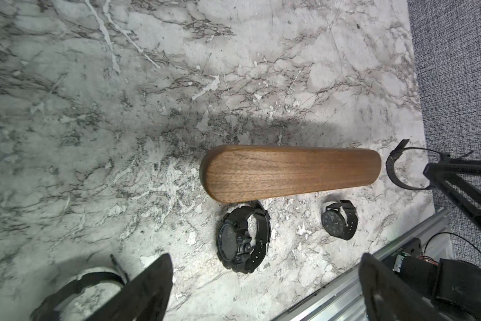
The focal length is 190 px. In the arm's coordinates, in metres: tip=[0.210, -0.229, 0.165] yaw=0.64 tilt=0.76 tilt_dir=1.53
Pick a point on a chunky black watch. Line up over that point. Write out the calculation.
Chunky black watch: at (240, 258)
Going straight down, the gripper lands at: (197, 211)
Error right in the picture ≈ 0.033 m
Error up in the picture ≈ -0.039 m
Picture right, in the arm's axes = (cos(yaw), sin(yaw)) = (cos(0.64), sin(0.64)) = (0.802, 0.597)
Picture up, in the arm's axes = (-sin(yaw), cos(yaw)) = (-0.597, 0.802)
Move = error right × picture right + error up × picture up = 0.033 × (0.802, 0.597) + (-0.039) × (-0.597, 0.802) = (0.050, -0.012) m
Goal = tip + move = (0.210, -0.229) + (0.050, -0.012) = (0.260, -0.241) m
Length of the move = √(0.050² + (-0.012)²) = 0.051 m
Lined up already (within 0.02 m)? 0.051 ≥ 0.02, so no
